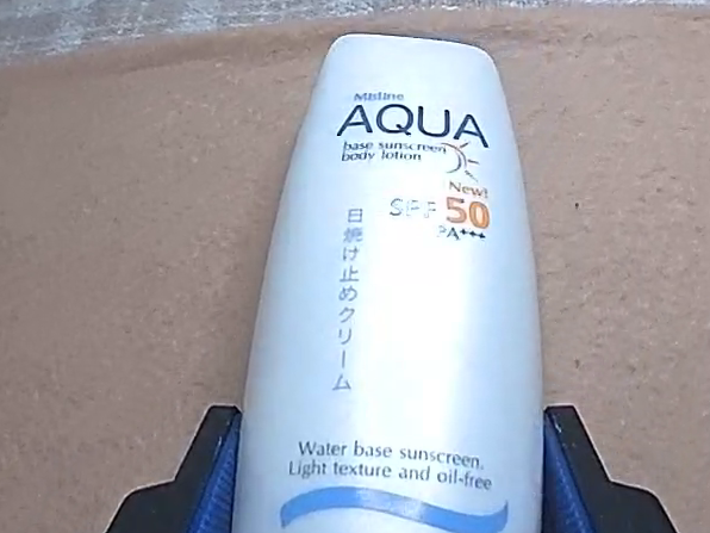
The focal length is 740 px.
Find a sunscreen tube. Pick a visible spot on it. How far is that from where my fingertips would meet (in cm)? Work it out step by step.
Where the fingertips would meet: pixel (394, 436), depth ≈ 12.9 cm
Sunscreen tube: pixel (387, 501), depth ≈ 9.3 cm
Ahead = object depth - fingertip depth = 9.3 - 12.9 = -3.6 cm
Right of the fingertips ≈ -0.1 cm
Down from the fingertips ≈ -0.1 cm
Straight-line distance = √(ahead² + right² + down²) = √((-3.6)² + (-0.1)² + (-0.1)²) = 3.6 cm
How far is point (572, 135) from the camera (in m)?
0.17
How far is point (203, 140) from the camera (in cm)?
18.5
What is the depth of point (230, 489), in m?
0.10
